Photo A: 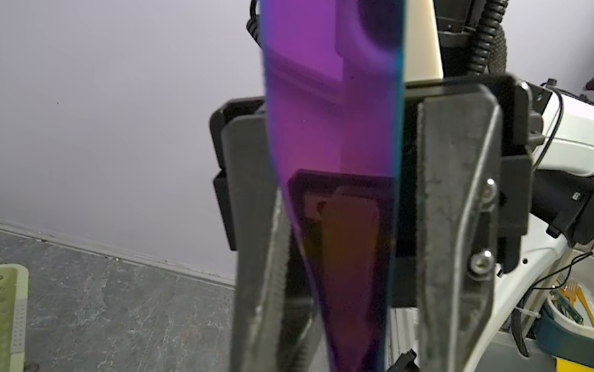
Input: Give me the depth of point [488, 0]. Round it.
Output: The camera is 20 cm from point [488, 0].
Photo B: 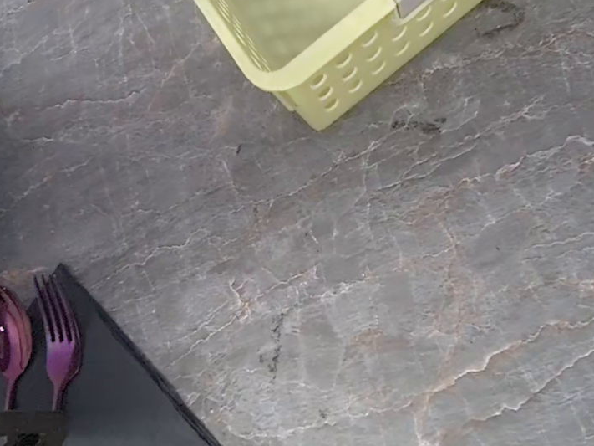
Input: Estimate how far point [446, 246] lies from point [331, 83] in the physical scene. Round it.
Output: ~10 cm
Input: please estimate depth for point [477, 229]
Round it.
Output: About 28 cm.
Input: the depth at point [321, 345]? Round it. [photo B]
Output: Roughly 29 cm from the viewpoint.
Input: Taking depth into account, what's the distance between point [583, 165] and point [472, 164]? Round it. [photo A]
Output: They're about 34 cm apart.
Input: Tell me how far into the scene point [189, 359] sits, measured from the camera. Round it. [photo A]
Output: Approximately 61 cm.
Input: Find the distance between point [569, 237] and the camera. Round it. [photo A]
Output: Depth: 41 cm.
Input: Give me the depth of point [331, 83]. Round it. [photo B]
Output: About 27 cm.
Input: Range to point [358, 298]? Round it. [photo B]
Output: Somewhere near 29 cm.
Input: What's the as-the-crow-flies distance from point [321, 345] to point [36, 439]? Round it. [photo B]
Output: About 15 cm.
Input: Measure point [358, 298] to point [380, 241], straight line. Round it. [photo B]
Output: Just about 3 cm.
